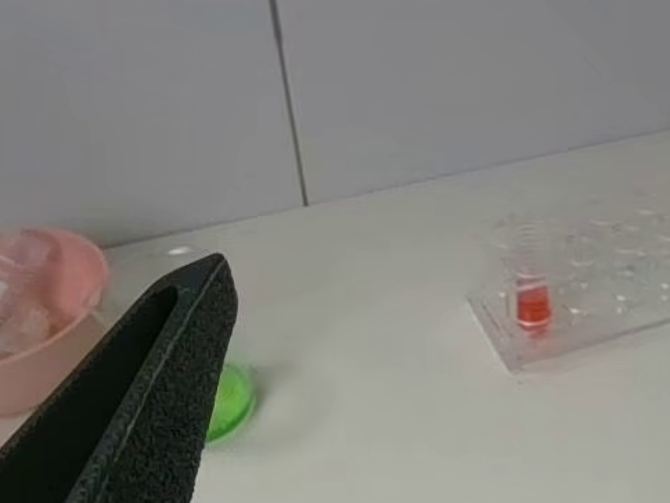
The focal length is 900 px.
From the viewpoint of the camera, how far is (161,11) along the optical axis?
0.676 m

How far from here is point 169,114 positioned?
726mm

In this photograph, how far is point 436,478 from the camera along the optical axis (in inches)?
21.50

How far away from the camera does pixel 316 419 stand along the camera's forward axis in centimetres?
59.9

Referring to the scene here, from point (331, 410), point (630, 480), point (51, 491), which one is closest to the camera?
point (51, 491)

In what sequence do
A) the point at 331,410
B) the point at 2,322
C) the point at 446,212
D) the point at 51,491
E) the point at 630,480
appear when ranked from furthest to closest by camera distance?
the point at 446,212 → the point at 2,322 → the point at 331,410 → the point at 630,480 → the point at 51,491

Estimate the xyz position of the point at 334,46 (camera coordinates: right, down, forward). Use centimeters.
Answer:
(0.4, -15.9, 72.0)

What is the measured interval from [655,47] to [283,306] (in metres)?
0.407

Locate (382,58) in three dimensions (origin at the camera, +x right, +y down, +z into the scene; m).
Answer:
(0.042, -0.154, 0.735)

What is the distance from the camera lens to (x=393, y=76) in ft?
2.445

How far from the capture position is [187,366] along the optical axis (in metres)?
0.109

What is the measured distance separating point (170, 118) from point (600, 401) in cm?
39.0

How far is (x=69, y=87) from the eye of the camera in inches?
27.45

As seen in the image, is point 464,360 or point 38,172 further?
point 38,172

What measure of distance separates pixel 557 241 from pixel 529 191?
0.081 meters

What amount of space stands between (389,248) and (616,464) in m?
0.275

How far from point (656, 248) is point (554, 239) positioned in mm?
83

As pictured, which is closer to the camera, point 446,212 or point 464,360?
point 464,360

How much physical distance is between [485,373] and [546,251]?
0.137 m

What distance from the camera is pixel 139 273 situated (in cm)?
74.7

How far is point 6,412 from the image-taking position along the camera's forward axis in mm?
624

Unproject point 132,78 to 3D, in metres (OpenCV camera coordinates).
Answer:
(-0.142, -0.125, 0.703)

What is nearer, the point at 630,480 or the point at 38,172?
the point at 630,480
